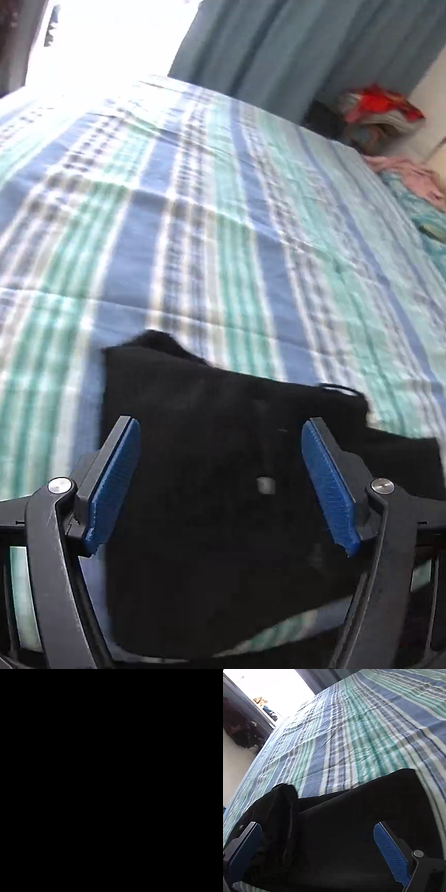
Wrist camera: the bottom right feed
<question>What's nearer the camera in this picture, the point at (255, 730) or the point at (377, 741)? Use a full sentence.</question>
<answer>Between the point at (255, 730) and the point at (377, 741), the one more in the foreground is the point at (377, 741).</answer>
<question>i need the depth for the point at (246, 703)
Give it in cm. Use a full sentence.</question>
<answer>The point at (246, 703) sits 207.7 centimetres from the camera.</answer>
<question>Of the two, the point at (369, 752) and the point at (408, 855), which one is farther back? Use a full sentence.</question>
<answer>Of the pair the point at (369, 752) and the point at (408, 855), the one farther out is the point at (369, 752).</answer>
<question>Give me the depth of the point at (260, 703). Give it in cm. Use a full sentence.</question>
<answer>The point at (260, 703) sits 251.7 centimetres from the camera.</answer>
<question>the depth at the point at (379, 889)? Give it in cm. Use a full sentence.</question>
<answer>The camera is separated from the point at (379, 889) by 11.6 centimetres.</answer>
